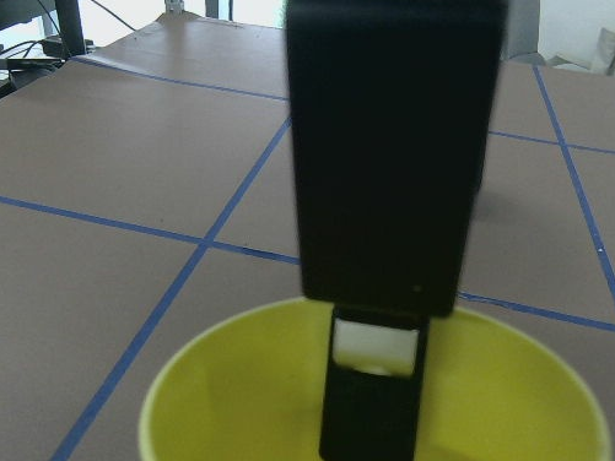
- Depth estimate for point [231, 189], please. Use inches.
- The depth is 25.6 in.
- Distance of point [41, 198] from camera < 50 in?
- yes
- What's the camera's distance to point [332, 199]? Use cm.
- Its depth is about 11.4 cm.
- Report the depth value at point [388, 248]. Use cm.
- The depth is 11.8 cm.
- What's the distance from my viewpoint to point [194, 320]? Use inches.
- 18.6 in from the camera.
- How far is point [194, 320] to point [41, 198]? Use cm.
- Approximately 25.3 cm.
